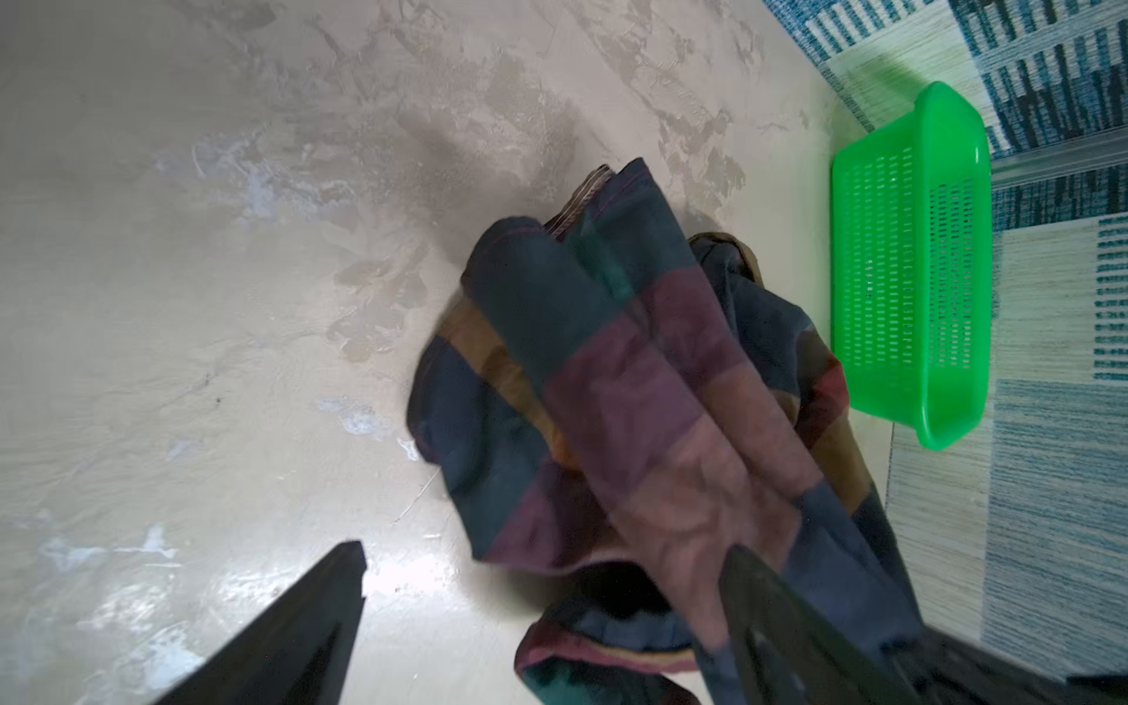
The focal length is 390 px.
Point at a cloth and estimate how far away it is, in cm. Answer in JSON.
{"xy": [628, 405], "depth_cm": 15.3}
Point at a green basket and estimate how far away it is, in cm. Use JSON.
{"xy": [914, 174], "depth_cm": 40.7}
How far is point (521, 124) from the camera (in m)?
0.265
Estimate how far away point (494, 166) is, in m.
0.255
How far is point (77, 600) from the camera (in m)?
0.161
